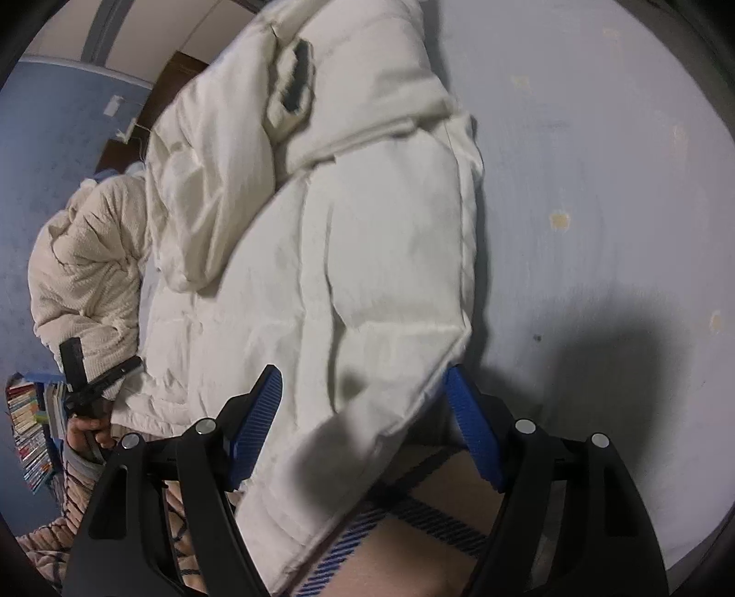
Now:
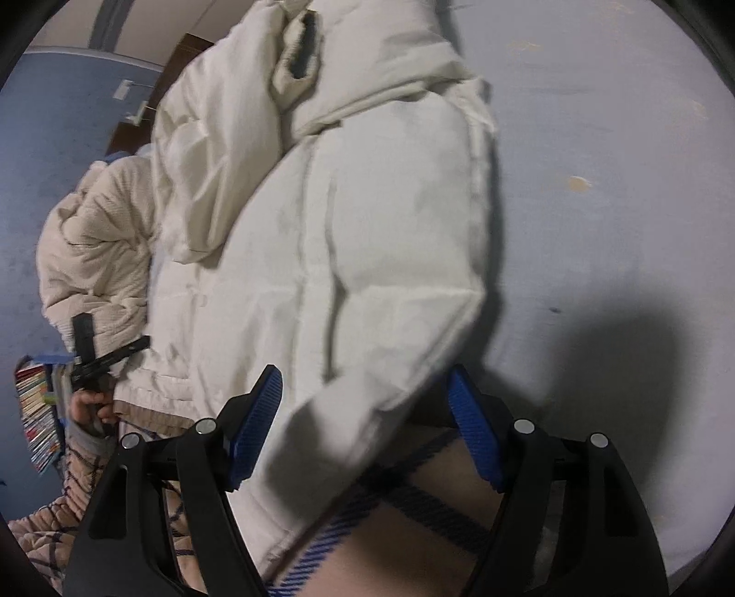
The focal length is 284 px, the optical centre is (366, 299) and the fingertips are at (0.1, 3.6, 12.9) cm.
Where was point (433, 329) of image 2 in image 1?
[428, 363]
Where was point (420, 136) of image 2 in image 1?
[412, 178]
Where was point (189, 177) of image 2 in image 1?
[186, 209]
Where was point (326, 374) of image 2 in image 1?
[329, 404]
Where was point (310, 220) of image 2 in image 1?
[308, 257]
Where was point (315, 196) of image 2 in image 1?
[312, 234]
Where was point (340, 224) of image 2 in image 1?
[337, 261]
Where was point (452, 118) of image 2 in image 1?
[442, 159]
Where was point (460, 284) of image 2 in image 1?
[451, 321]
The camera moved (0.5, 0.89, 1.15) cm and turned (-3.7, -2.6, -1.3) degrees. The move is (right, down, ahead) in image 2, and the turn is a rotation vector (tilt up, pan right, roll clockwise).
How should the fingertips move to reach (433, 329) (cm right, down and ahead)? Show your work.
Match in image 1: (428, 363)
Lens distortion: small
Without the rotation = (428, 363) rotated by (3.7, 2.6, 1.3) degrees = (440, 346)
Shift in y = 346 - 329 = 17 px
Pixels from centre = 346 - 299 = 47 px
Depth = (focal length * move down - pixels from centre * move ahead) / shift = (284 * 0.89 - 47 * 1.15) / 17 = (252.76 - 54.05) / 17 = 198.71 / 17 = 11.7 cm
Right of the camera = (x - centre x) * depth / focal length = (433 - 366) * 11.7 / 284 = 2.8 cm
Down from the camera = (y - centre y) * depth / focal length = (329 - 299) * 11.7 / 284 = 1.2 cm
Offset = (right, down, depth) - fingertips = (2.8, 1.2, 11.7) - (0.1, 3.6, 12.9) = (2.7, -2.4, -1.2) cm
Is that point where the fingertips would close? no
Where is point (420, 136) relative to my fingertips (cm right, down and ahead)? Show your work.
Match in image 1: (412, 178)
Lens distortion: too large to triangulate
Depth ~ 12.3 cm
Right of the camera ~ 2.7 cm
Down from the camera ~ -8.1 cm
Offset = (right, down, depth) - fingertips = (2.7, -8.1, 12.3) - (0.1, 3.6, 12.9) = (2.6, -11.7, -0.6) cm
Is that point where the fingertips would close? no
